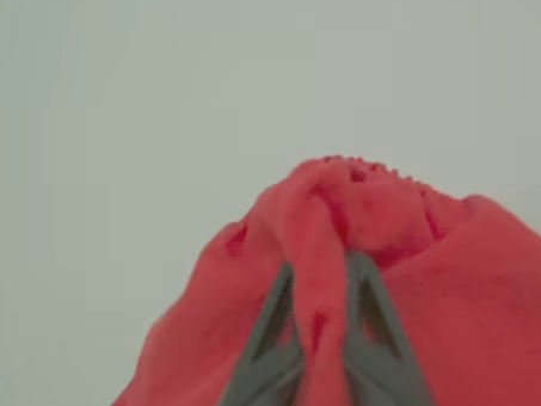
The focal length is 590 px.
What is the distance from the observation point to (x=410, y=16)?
1.244 ft

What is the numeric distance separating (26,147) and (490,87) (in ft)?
1.030

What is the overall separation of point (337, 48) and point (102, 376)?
0.289 metres

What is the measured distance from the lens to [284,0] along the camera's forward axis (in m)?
0.384

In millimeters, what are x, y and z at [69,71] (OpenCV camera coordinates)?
(-130, -86, 401)

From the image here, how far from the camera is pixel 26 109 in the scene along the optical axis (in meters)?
0.406

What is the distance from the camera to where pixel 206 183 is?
0.405 m

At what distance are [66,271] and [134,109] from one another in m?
0.125

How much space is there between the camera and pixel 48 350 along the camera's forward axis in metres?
0.431

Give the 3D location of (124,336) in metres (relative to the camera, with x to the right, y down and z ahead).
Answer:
(-0.105, 0.098, 0.425)

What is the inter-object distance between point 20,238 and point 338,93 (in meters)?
0.243

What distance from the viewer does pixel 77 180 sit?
411mm

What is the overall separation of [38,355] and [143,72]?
0.721 ft

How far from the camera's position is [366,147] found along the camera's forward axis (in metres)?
0.393

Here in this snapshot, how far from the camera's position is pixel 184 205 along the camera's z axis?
408 mm

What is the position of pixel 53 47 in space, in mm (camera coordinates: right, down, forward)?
(-140, -101, 399)

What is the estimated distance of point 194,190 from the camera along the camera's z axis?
1.331 ft
